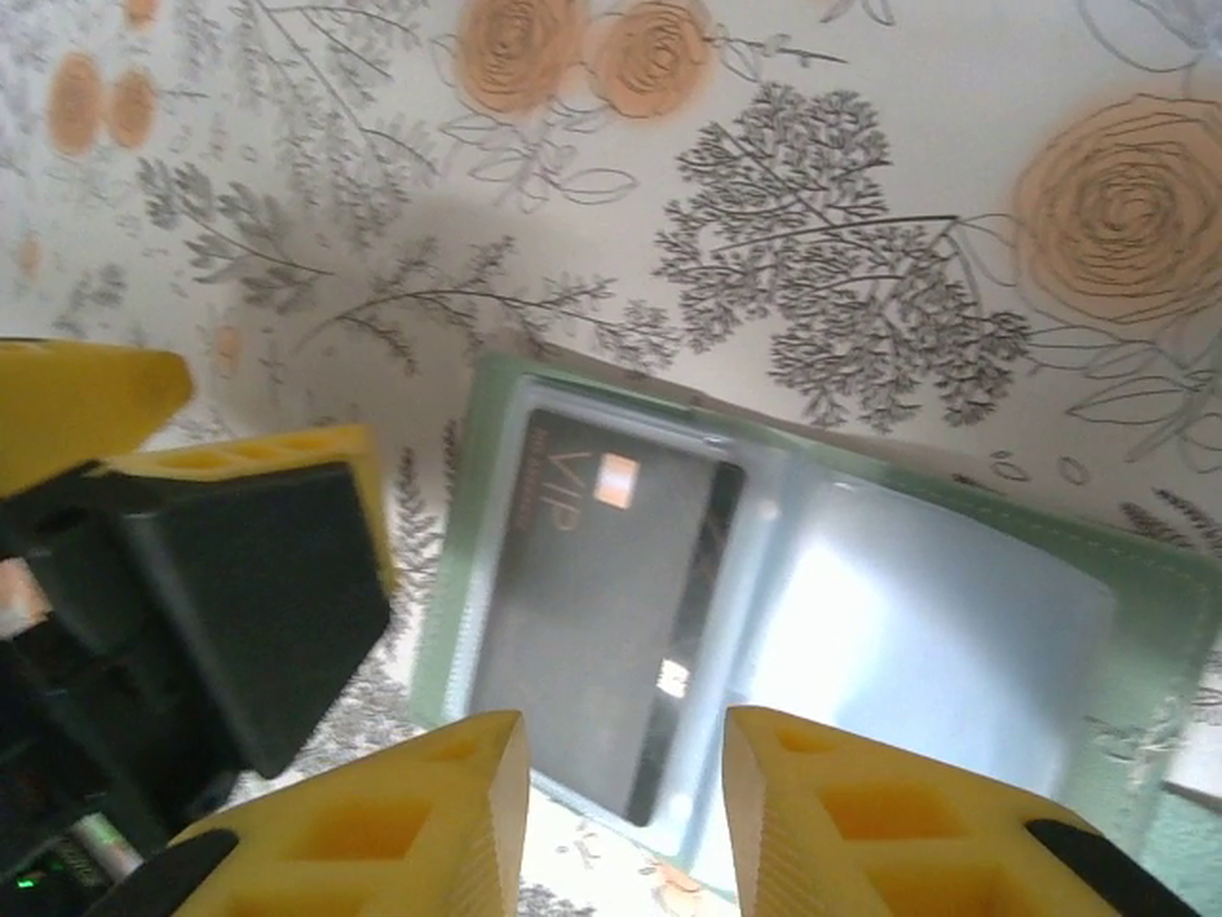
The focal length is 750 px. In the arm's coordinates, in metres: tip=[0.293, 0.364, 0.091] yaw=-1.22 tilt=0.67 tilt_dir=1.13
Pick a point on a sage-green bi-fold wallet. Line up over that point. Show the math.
Sage-green bi-fold wallet: pixel (999, 639)
Spot straight below the gripper: (786, 635)
Error right in the image ≈ 0.039 m
Error up in the image ≈ 0.002 m
Image right, in the arm's axes = (cos(yaw), sin(yaw)) = (cos(-1.22), sin(-1.22)) = (0.344, -0.939)
Image up, in the arm's axes = (-sin(yaw), cos(yaw)) = (0.939, 0.344)
Move = error right · image right + error up · image up = 0.039 · (0.344, -0.939) + 0.002 · (0.939, 0.344) = (0.015, -0.036) m
Target = tip + move = (0.293, 0.364) + (0.015, -0.036) = (0.308, 0.328) m
Distance to move = √(0.015² + (-0.036)²) = 0.039 m
Lined up before moving (within 0.02 m)? 0.039 ≥ 0.02, so no
